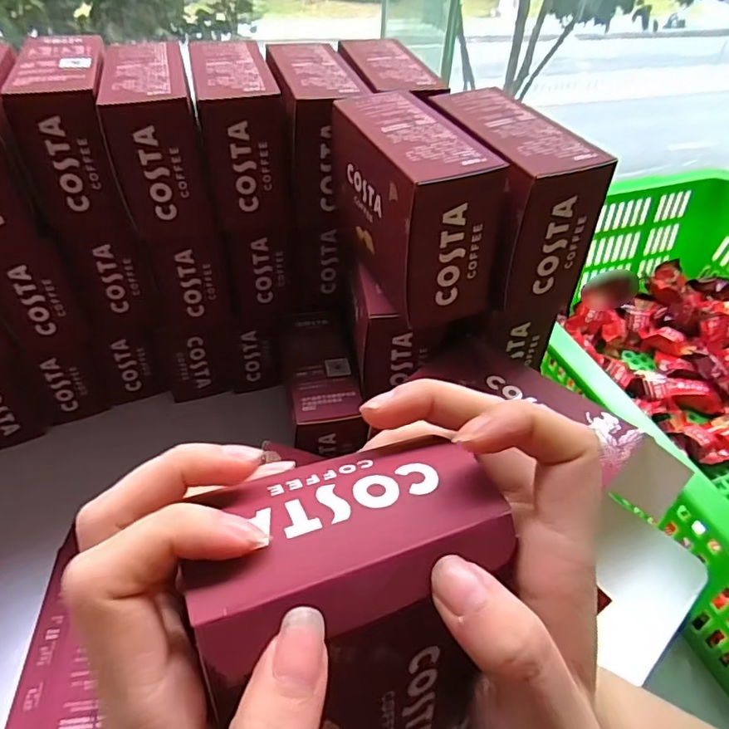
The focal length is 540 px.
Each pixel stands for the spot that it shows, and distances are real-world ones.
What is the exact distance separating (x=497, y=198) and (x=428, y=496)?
0.179 metres

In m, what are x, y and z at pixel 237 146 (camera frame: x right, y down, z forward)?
(-0.083, -0.141, 0.351)

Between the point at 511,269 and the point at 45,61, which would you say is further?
the point at 45,61

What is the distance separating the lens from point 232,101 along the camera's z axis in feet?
1.096

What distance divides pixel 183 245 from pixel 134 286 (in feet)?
0.209

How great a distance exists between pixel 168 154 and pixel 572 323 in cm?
43.0

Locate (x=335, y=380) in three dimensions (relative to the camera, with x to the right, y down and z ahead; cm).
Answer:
(-2.2, 1.2, 41.4)

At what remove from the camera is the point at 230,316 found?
0.449 meters

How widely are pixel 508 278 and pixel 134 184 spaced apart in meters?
0.242

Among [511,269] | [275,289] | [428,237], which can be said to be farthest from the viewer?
[275,289]

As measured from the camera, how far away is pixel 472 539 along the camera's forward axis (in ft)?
0.491

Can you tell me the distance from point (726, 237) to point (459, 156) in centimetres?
53.0

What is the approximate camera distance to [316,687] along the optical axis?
0.414 feet

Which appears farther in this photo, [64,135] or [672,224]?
[672,224]

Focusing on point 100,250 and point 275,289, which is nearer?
point 100,250

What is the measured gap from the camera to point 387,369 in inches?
14.00

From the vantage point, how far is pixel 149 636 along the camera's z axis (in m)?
0.127

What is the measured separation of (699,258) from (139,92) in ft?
2.104

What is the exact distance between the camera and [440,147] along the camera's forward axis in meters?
0.278

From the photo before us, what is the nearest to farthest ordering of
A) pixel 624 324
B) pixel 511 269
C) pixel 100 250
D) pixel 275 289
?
pixel 511 269
pixel 100 250
pixel 275 289
pixel 624 324

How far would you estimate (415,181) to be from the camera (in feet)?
0.832

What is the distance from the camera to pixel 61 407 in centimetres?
46.5

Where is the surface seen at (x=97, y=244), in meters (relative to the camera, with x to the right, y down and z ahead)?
(-0.194, -0.087, 0.394)
